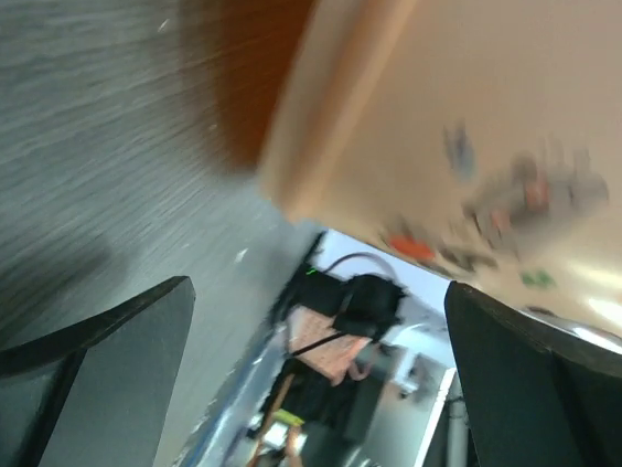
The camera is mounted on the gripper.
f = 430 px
How far is the spot at pixel (7, 145) from me, looking through this camera? Answer in a sentence.

The spot at pixel (7, 145) lies at roughly 7.8cm from the camera.

Give me the range from the camera to the spot at pixel (350, 78). Answer in a sentence.

Seen from the camera, the spot at pixel (350, 78) lies at a depth of 12.6cm.

Where along the depth axis is the spot at pixel (270, 241), counting from the camera? Answer in a sentence.

The picture puts the spot at pixel (270, 241) at a depth of 33.5cm.

